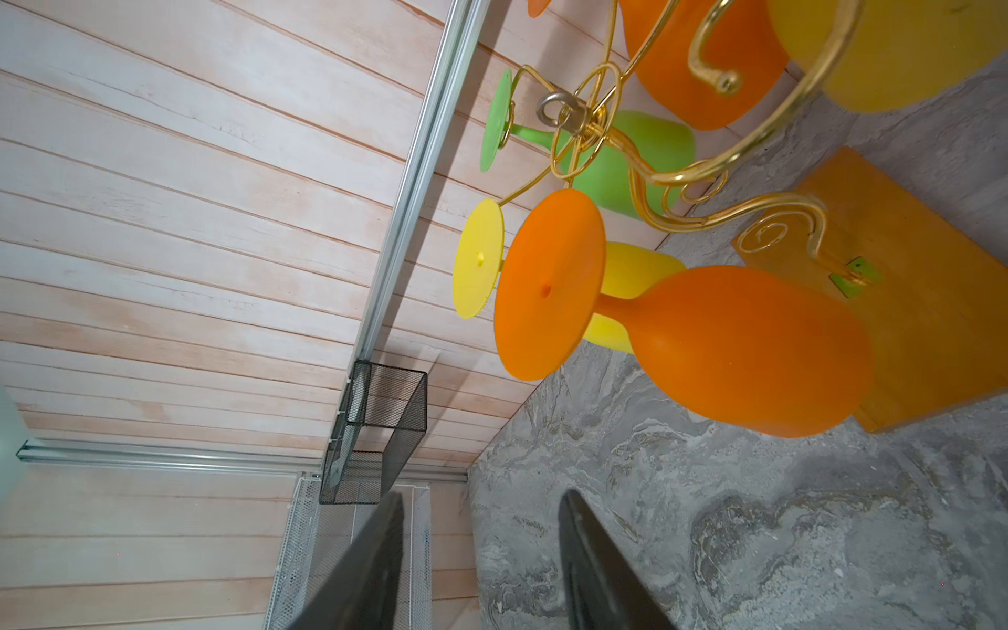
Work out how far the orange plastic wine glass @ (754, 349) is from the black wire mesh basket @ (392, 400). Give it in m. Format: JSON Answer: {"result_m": 0.718}
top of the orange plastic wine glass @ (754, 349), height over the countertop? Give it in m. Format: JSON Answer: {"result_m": 0.292}
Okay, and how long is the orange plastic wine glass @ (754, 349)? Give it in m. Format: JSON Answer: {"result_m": 0.128}
